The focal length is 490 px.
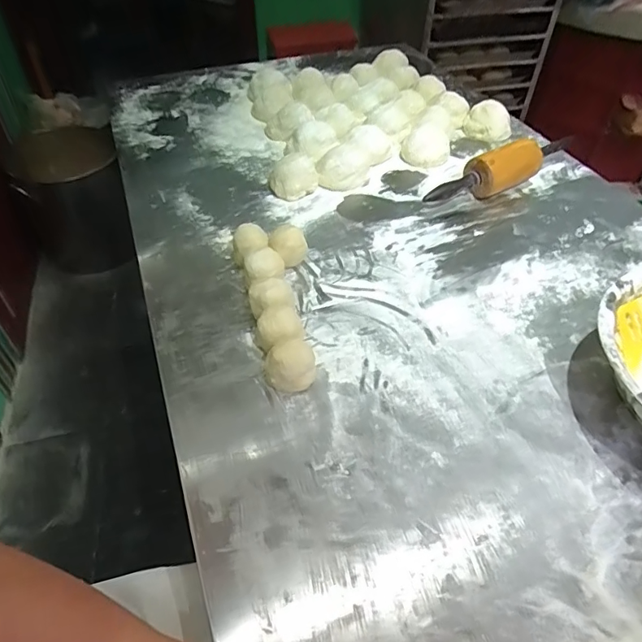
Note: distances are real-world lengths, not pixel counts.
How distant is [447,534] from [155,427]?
1032mm

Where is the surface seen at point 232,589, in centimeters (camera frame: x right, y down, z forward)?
(-7.5, 22.6, 41.1)

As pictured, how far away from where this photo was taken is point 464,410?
0.534m

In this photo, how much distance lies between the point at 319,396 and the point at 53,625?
0.315 m

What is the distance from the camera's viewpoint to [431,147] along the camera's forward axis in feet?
2.987

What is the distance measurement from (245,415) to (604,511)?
36.2 cm

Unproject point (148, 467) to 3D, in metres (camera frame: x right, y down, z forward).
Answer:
(-0.452, 0.384, 1.279)

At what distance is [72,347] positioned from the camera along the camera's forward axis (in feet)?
5.123

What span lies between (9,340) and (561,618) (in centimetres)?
163.6

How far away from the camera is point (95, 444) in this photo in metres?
1.356

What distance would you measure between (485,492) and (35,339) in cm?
157.2

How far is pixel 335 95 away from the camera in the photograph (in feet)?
3.347

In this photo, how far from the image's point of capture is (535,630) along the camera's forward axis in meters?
0.394

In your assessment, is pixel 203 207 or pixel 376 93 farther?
pixel 376 93

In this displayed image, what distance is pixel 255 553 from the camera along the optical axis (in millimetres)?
432

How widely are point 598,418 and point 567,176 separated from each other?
1.697ft

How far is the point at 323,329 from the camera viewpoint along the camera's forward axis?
616mm

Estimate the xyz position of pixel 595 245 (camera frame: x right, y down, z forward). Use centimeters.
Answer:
(41.6, -11.4, 74.0)

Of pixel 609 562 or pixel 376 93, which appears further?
pixel 376 93

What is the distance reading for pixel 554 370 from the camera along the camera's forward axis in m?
0.572

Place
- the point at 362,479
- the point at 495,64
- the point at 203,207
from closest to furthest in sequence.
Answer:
the point at 362,479, the point at 203,207, the point at 495,64

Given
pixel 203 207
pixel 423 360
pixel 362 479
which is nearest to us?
pixel 362 479
